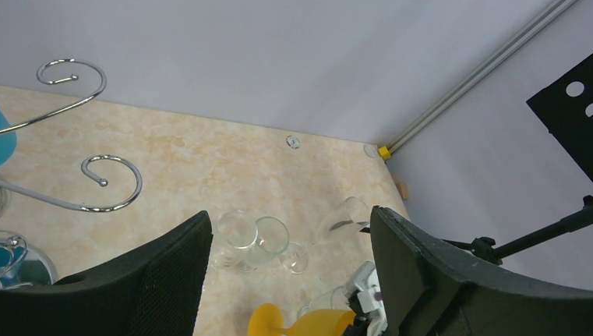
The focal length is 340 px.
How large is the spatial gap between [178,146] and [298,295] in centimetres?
38.5

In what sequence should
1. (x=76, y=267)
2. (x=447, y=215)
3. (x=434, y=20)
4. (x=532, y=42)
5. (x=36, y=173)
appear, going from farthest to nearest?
(x=447, y=215) > (x=532, y=42) > (x=434, y=20) > (x=36, y=173) > (x=76, y=267)

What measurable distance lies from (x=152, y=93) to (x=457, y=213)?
824 millimetres

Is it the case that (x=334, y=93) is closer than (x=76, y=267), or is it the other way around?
(x=76, y=267)

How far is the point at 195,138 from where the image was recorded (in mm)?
736

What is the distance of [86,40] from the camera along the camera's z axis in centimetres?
55.9

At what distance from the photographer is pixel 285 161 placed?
837 mm

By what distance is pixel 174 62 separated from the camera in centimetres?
64.5

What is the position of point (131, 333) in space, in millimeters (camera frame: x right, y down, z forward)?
(-36, 36, 72)

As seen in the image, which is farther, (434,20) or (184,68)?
(434,20)

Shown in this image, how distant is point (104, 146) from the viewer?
0.615 meters

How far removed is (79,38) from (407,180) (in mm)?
917

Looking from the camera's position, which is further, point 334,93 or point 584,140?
point 334,93

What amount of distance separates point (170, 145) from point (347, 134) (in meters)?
0.523

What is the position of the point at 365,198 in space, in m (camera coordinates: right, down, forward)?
(0.189, 0.083, 0.920)

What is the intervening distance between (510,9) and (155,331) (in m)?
0.936

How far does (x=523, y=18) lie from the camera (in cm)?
78.7

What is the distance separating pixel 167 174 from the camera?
2.136ft

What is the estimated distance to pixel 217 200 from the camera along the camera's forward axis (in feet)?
2.213

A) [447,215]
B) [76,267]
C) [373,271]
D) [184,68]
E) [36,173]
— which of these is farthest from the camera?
[447,215]

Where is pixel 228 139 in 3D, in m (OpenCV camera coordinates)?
(-0.158, -0.067, 0.785)

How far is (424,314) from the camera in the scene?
0.295 ft

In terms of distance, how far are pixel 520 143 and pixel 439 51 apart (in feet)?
0.971
